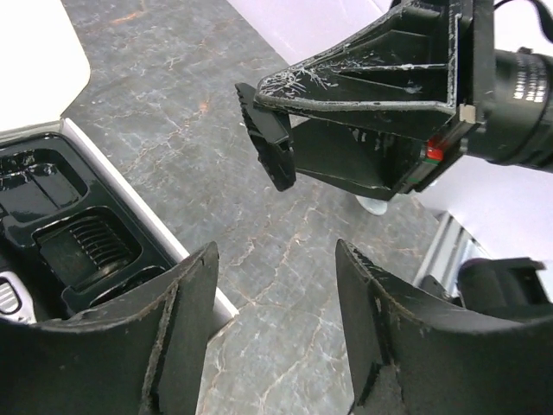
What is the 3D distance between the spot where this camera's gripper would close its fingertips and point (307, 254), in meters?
0.257

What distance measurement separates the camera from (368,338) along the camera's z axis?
0.095 metres

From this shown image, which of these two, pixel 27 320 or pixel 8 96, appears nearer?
pixel 27 320

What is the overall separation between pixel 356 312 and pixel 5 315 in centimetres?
19.6

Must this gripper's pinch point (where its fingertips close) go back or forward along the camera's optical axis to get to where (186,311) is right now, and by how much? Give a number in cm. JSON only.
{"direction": "back", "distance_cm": 5.2}

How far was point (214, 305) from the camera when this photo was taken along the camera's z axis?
24.6cm

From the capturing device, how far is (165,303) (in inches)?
3.30

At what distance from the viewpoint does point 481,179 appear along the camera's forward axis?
1.941ft

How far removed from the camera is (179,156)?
384 millimetres

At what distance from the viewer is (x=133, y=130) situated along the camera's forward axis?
0.370 m

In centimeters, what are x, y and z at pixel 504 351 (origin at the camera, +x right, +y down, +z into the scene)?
(2.8, 1.8, 4.3)

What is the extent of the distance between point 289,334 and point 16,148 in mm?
273

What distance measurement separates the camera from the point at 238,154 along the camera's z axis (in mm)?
437

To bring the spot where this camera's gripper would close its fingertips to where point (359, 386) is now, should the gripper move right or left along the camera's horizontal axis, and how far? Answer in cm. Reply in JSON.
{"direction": "right", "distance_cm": 2.7}

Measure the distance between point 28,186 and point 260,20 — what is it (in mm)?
578

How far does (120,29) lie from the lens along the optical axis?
0.450 meters

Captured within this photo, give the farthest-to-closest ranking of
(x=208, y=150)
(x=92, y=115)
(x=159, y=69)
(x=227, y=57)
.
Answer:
(x=227, y=57) > (x=159, y=69) > (x=208, y=150) > (x=92, y=115)

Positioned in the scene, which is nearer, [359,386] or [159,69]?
[359,386]

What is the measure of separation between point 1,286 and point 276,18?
0.644 m

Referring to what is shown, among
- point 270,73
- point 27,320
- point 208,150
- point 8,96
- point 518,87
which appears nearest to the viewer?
point 518,87

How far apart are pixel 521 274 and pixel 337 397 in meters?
0.213

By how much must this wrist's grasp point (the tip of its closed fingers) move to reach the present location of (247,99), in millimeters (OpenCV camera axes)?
(-14, -68, 4)

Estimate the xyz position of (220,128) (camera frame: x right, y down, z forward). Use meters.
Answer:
(-0.080, -0.106, 0.447)

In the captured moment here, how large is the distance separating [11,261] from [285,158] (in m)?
0.181

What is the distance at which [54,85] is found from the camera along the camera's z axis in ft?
0.820

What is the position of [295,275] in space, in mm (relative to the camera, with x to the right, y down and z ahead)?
(16, 74, 376)

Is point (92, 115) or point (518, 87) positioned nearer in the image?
point (518, 87)
